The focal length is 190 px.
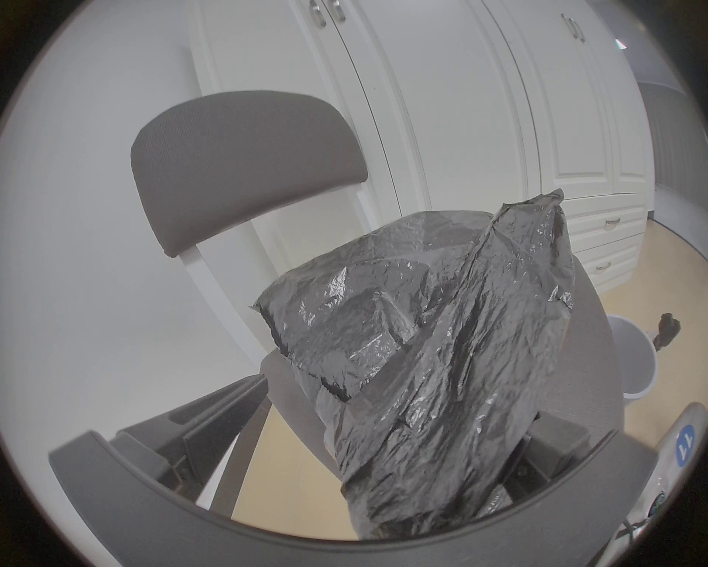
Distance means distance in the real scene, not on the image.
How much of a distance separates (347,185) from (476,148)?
320 millimetres

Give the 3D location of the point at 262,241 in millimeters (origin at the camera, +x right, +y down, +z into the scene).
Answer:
(-267, -125, 520)

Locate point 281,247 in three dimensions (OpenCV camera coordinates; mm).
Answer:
(-206, -103, 526)

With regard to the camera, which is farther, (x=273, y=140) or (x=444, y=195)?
(x=444, y=195)

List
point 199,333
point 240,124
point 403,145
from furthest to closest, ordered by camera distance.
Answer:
point 199,333 → point 403,145 → point 240,124

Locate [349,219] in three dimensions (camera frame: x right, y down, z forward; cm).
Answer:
(-1.0, -15.3, 43.8)

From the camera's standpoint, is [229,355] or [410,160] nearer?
[410,160]

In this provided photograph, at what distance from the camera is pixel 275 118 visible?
0.21 metres

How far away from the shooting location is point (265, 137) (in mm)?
205

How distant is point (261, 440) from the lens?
0.52 metres

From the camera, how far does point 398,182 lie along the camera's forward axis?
1.327 feet

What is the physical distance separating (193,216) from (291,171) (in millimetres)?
144

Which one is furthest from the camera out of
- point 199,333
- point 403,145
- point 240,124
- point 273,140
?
point 199,333

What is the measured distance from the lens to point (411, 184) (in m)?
0.40

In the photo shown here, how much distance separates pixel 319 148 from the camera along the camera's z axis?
0.893 ft

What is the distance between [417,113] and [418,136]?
0.05 metres

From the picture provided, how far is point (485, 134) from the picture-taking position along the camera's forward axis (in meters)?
0.31

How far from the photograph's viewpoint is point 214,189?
0.557 ft

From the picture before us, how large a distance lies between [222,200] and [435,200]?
0.43 metres

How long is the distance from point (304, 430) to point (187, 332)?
1.655 ft

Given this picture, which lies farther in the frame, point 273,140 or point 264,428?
point 264,428

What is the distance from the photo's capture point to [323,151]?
28.0 centimetres

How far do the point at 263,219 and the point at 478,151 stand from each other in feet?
1.88
